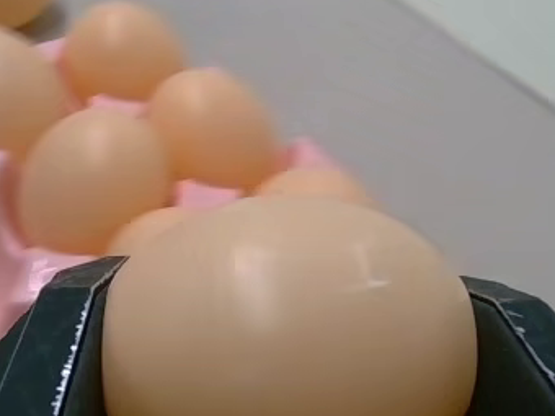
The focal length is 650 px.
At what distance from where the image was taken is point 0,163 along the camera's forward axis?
0.17 m

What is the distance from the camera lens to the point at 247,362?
0.221 feet

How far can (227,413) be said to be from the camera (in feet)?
0.22

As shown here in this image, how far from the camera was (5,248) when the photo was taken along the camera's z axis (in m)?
0.16

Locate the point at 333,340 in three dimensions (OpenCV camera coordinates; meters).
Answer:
(0.006, 0.014, 0.069)

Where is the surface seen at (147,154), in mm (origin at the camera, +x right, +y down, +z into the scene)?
(-34, -14, 168)

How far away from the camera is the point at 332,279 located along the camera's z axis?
2.84 inches

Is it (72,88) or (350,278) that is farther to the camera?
(72,88)

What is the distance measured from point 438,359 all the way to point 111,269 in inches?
1.69

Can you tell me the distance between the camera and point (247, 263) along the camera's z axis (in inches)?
2.87

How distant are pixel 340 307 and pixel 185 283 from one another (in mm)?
18

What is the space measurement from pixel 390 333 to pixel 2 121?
0.493 ft

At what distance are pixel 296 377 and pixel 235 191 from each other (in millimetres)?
117

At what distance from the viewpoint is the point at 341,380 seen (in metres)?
0.07

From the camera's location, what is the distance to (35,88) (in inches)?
7.47

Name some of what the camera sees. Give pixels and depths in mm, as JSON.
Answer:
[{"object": "egg", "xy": [289, 345], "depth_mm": 68}]

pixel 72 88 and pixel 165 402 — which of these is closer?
pixel 165 402

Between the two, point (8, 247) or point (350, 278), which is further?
point (8, 247)
